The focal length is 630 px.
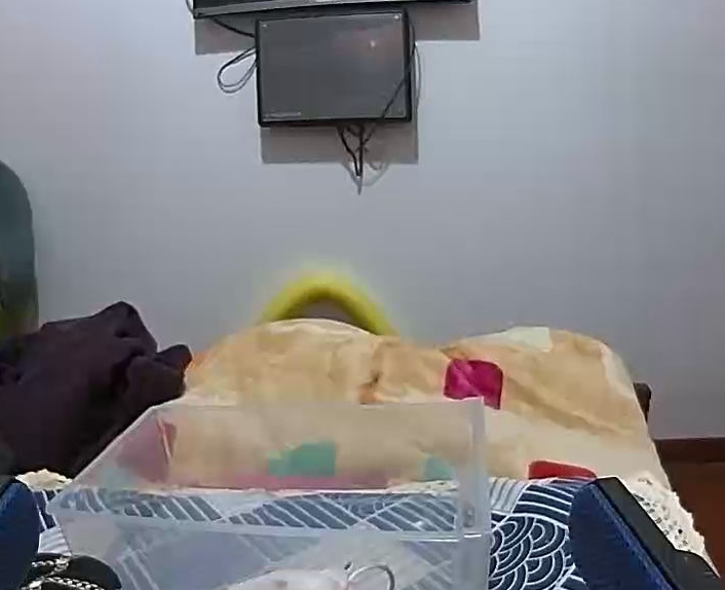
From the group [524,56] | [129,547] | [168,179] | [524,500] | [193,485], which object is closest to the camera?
[129,547]

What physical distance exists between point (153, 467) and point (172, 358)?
0.59m

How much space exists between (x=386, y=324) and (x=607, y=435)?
3.157 feet

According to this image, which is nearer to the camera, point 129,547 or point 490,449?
point 129,547

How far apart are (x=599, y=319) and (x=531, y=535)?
4.649ft

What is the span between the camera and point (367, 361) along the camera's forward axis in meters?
0.93

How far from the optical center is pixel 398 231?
66.18 inches

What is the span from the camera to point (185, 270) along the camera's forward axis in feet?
5.79

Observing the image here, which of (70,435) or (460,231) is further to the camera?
(460,231)

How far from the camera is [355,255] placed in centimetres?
170.7

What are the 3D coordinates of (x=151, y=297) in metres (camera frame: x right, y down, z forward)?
(-0.617, 0.006, 1.793)

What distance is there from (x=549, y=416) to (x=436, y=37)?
1099mm

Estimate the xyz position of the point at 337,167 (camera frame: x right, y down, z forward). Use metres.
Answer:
(-0.064, -0.338, 1.659)

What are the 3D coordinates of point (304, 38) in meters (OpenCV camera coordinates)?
(-0.137, -0.648, 1.513)

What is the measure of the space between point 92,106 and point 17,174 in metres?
0.34

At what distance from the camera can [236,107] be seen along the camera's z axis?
1.65 meters

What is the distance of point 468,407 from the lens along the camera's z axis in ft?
1.44

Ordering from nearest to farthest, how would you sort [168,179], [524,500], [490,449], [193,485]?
[524,500], [193,485], [490,449], [168,179]

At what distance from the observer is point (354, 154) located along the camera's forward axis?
1647 millimetres

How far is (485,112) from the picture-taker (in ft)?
5.21

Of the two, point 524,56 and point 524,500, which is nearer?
point 524,500

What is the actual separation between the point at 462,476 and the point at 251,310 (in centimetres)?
138.2

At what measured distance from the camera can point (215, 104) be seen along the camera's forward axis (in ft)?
5.41
